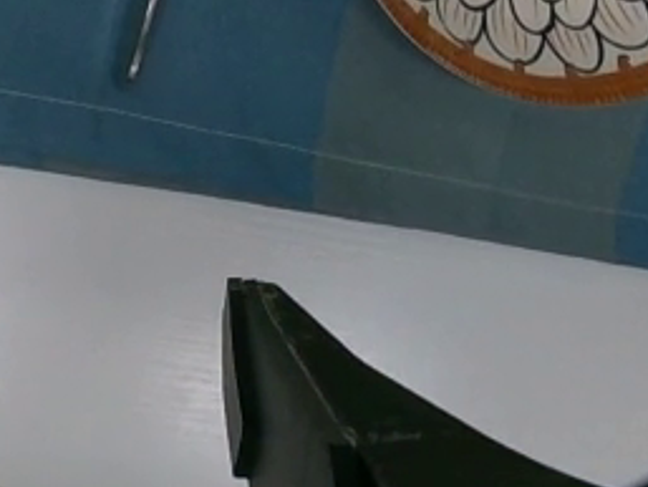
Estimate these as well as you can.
closer one (the point at <361, 316>, the point at <301, 437>) - the point at <301, 437>
real distance the point at <49, 364> to the point at <548, 271> - 21 centimeters
the point at <49, 364> z-depth - 38 centimeters
sensor-to-point at <341, 283> distance - 41 centimeters
depth at the point at <571, 412> - 47 centimeters
